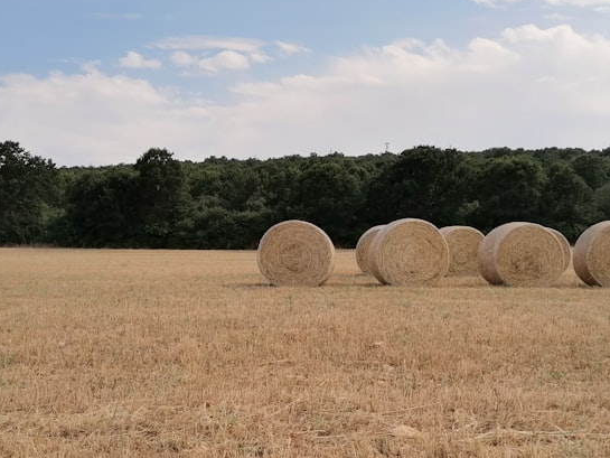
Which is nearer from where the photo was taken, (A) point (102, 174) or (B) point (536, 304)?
(B) point (536, 304)

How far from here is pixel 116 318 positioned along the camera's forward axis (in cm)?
1100

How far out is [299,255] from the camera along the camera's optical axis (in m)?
17.9

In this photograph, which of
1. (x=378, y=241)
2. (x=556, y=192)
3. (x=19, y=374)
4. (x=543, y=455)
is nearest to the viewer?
(x=543, y=455)

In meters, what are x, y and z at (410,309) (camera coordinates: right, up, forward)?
(1.61, -1.23, 12.08)

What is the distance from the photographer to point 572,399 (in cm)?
618

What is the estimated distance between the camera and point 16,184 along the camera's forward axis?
2129 inches

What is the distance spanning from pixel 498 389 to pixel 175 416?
8.82ft

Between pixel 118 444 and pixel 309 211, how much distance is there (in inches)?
1623

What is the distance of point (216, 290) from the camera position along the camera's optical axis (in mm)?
15959

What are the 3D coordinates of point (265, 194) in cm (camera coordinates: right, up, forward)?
(-266, 236, 5468)

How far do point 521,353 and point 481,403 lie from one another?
2443 millimetres

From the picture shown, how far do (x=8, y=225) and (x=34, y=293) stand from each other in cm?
4004

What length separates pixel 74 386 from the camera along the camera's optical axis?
6929 millimetres

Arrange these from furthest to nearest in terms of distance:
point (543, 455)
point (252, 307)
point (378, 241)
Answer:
point (378, 241) → point (252, 307) → point (543, 455)

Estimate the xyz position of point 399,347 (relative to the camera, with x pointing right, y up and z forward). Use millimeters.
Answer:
(1022, -1289, 8568)

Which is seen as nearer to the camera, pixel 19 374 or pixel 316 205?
pixel 19 374

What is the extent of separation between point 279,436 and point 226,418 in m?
0.58

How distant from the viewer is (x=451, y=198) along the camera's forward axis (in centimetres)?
4541

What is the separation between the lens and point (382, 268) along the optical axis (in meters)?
17.2

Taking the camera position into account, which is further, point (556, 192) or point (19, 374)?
point (556, 192)

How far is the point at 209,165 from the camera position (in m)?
69.3

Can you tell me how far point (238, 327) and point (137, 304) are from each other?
136 inches
